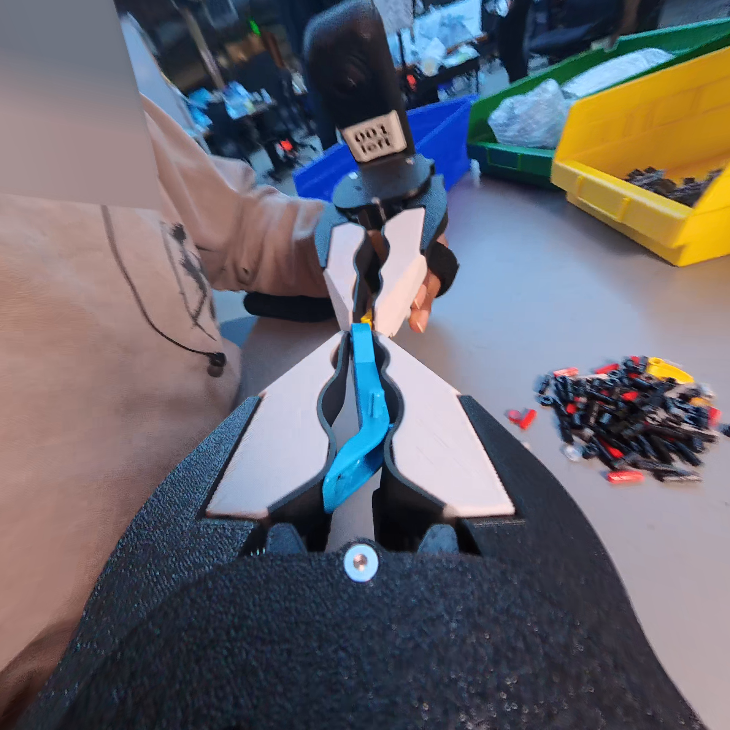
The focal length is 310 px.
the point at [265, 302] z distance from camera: 41 centimetres.
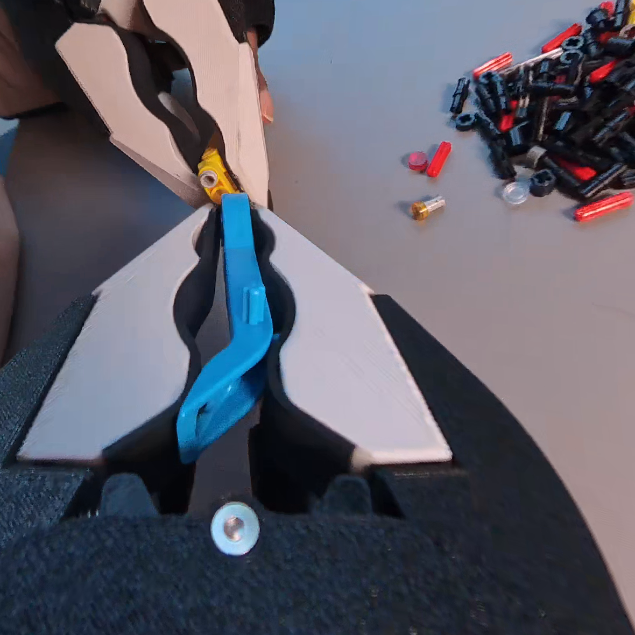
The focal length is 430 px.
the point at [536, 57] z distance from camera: 18 centimetres.
